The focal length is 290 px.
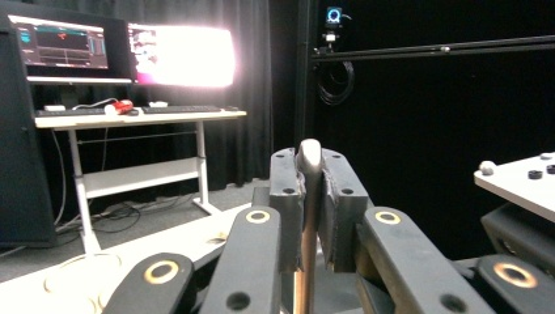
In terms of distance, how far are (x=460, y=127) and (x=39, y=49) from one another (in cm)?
191.1

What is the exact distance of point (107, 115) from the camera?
135.1 centimetres

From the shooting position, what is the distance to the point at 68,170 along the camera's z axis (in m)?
1.675

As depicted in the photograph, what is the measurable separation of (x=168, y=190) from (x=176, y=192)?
6.8 centimetres

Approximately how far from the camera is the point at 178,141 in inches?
82.27

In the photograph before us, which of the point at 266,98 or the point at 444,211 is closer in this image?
the point at 444,211

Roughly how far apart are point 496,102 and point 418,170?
1.269 ft

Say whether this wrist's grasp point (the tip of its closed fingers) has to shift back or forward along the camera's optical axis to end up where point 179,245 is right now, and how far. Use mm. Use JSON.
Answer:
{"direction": "forward", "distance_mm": 397}

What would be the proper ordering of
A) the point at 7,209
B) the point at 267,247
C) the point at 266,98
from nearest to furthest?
the point at 267,247 → the point at 7,209 → the point at 266,98

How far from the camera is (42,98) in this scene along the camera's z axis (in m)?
1.484

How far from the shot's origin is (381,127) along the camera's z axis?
4.472ft

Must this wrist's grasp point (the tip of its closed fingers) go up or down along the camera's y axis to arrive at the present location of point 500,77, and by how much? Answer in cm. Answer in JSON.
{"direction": "up", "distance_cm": 28.7}

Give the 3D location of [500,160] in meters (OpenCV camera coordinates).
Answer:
(0.795, 0.008, 1.008)

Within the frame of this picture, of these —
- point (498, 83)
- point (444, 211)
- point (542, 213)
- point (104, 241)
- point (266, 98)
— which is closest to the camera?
point (542, 213)

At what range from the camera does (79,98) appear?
1.672 meters

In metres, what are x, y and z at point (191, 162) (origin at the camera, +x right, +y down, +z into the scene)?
(-0.615, 0.034, 2.017)

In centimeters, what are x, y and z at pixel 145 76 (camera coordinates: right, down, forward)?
(-79.0, -48.7, 168.7)

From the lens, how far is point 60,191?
1672 mm

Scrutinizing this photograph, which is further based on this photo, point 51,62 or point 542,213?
point 51,62

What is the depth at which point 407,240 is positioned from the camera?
6.4 centimetres

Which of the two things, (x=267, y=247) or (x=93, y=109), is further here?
(x=93, y=109)

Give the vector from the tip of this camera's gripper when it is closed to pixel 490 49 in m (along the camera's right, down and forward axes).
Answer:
(0.708, -0.377, 0.842)

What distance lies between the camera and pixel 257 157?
105.63 inches

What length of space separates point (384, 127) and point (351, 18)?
22.32 inches

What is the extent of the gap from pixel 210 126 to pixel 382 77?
1.414 metres

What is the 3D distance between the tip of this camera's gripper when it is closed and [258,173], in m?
2.636

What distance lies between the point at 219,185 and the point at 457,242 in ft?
5.904
